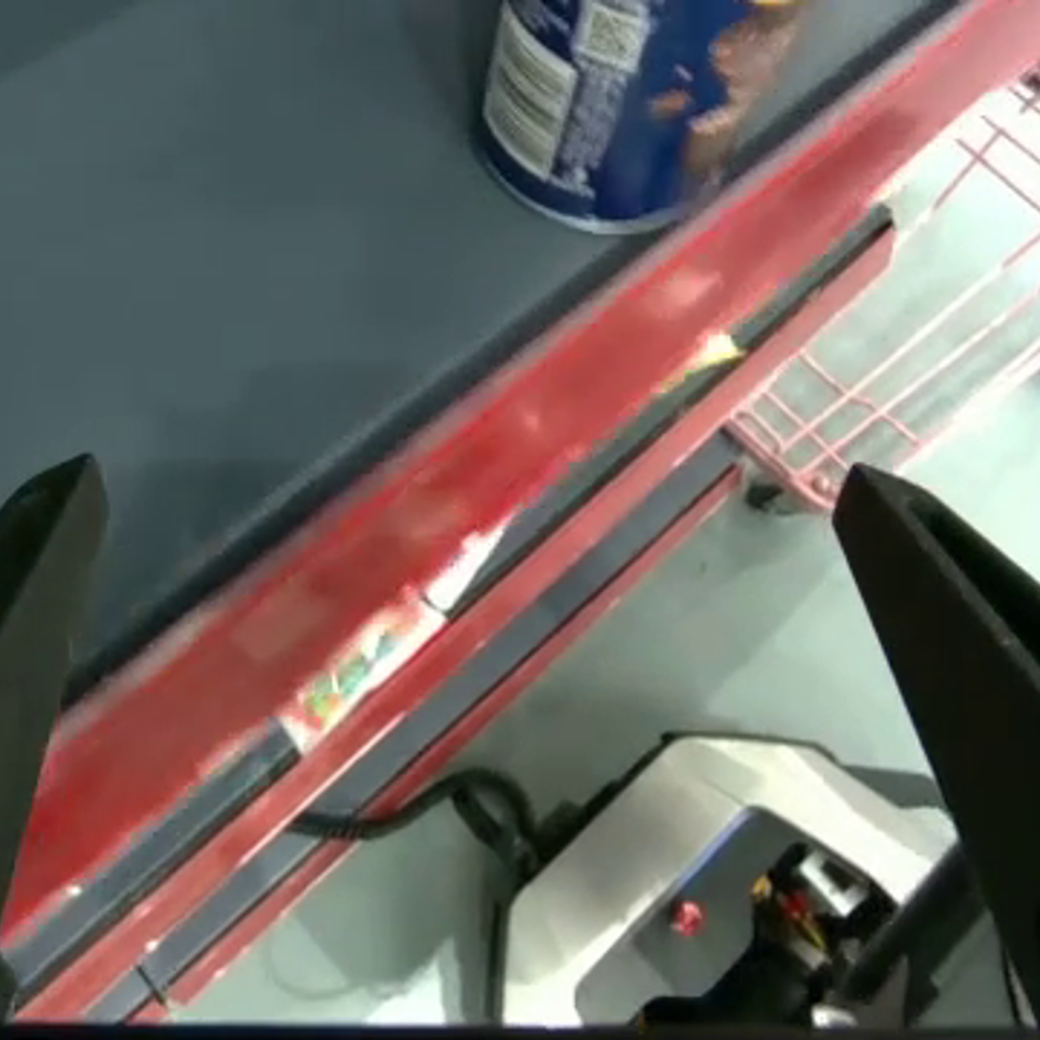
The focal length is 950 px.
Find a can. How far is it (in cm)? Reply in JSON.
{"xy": [628, 82], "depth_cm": 19.3}
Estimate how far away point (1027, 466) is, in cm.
125.2
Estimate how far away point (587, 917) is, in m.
0.840
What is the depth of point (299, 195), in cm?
22.7
